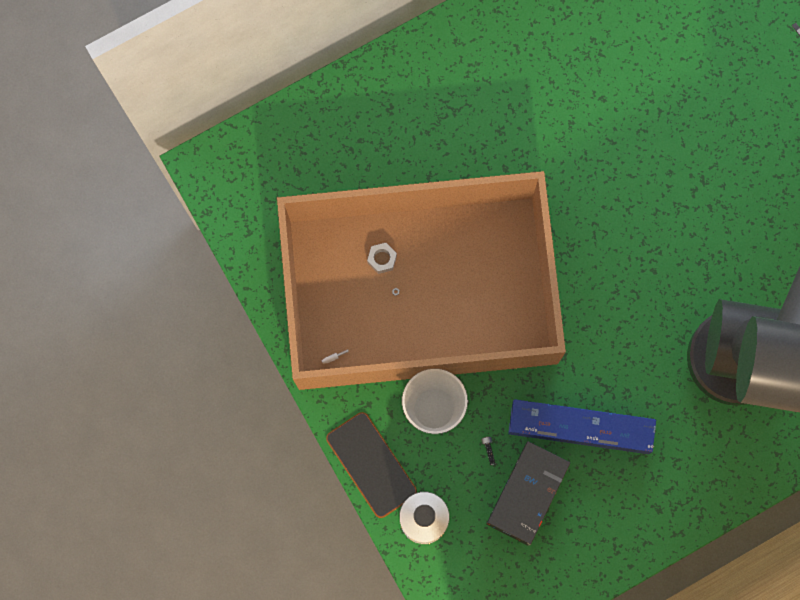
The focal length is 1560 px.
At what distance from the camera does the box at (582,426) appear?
Roughly 2.23m
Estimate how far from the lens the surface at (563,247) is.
Roughly 2.31m
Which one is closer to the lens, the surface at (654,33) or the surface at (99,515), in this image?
The surface at (654,33)
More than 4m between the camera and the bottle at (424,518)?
No
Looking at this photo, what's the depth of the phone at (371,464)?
Roughly 2.25m
